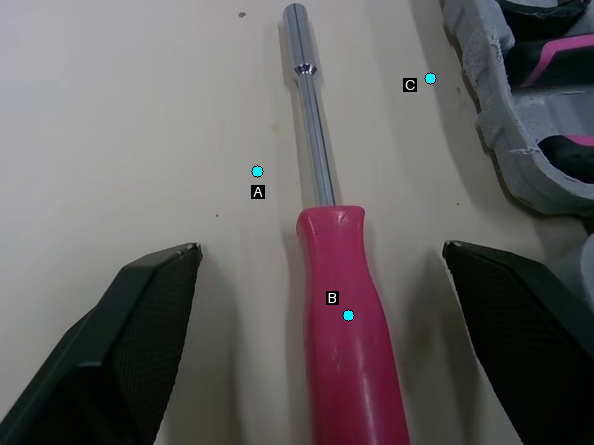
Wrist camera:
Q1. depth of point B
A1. roughly 0.081 meters

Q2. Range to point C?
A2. roughly 0.129 meters

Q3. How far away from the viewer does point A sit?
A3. roughly 0.112 meters

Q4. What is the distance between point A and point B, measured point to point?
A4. roughly 0.053 meters

